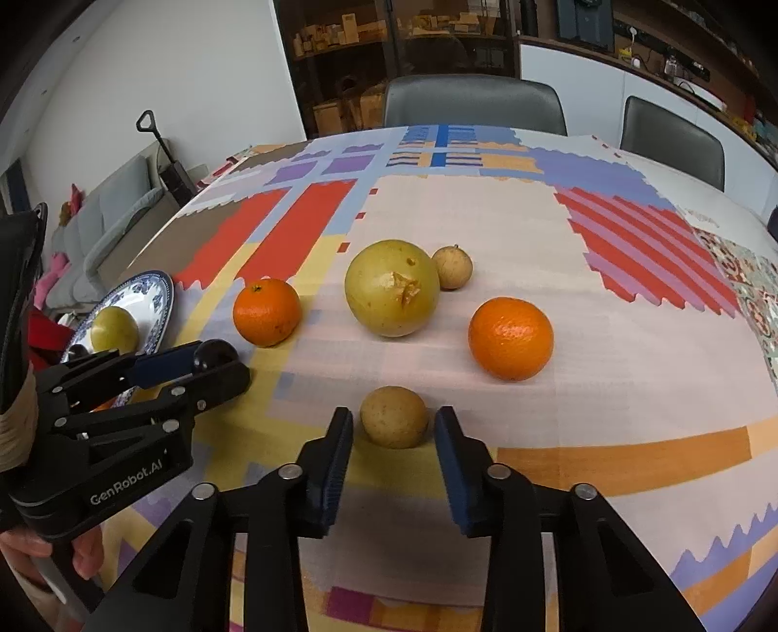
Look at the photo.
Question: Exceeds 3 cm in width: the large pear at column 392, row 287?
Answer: Yes.

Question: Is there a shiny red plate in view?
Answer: No.

